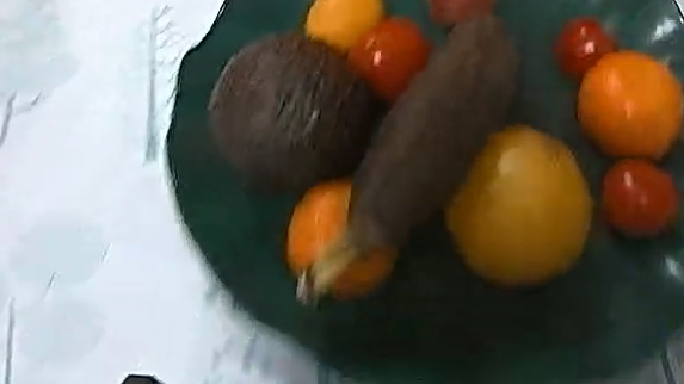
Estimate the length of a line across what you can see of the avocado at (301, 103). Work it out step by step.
Physical span ~ 5.7 cm
Endpoints: (235, 170), (347, 57)
Span in the image = sqrt((347 - 235)**2 + (170 - 57)**2) = 159 px
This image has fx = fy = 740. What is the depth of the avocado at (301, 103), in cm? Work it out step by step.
Distance from the camera = focal length * physical span / span in the image = 740 * 5.7 / 159 = 26.5 cm
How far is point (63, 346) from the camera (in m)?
0.255
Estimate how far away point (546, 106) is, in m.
0.317
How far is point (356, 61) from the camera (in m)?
0.297
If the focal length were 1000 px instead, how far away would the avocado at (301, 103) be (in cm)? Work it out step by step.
Distance from the camera = focal length * physical span / span in the image = 1000 * 5.7 / 159 = 35.8 cm
